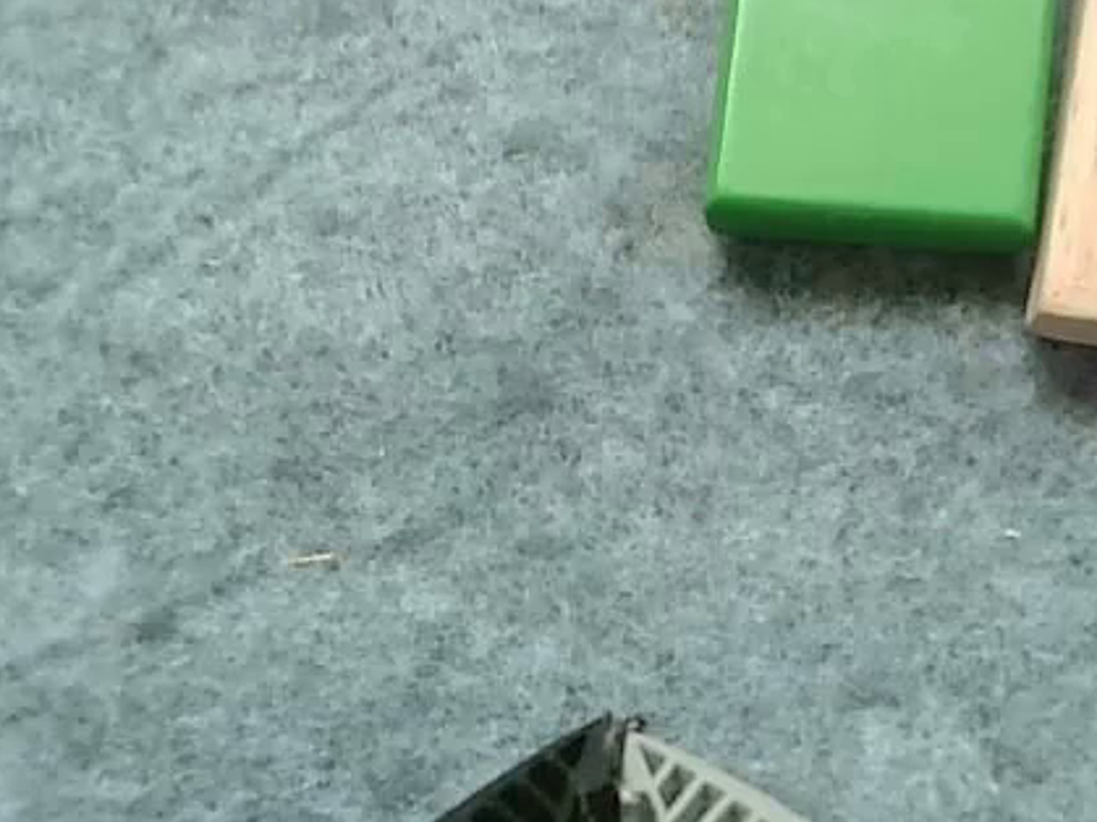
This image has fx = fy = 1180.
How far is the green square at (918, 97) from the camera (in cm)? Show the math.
Real span ≈ 3.5 cm
Edge pixels: (719, 86), (1051, 105)
Span in pixels = √((1051 - 719)² + (105 - 86)²) = 333 px
Distance from the camera = focal length × real span / span in pixels = 1180 × 3.5 / 333 = 12.4 cm
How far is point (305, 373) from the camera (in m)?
0.14
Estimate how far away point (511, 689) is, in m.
0.14
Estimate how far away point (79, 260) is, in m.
0.14
